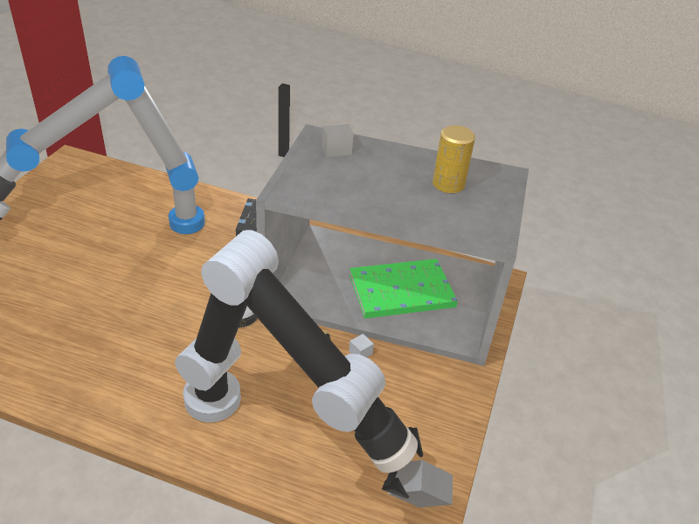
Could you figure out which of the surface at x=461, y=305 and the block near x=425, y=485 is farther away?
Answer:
Looks like the surface at x=461, y=305.
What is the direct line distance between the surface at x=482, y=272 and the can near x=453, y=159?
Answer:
It's about 0.40 metres.
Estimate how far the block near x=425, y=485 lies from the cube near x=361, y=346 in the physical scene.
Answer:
Close to 0.38 metres.
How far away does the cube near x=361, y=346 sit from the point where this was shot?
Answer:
The depth is 1.43 metres.
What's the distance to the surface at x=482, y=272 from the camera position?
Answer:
The depth is 1.66 metres.
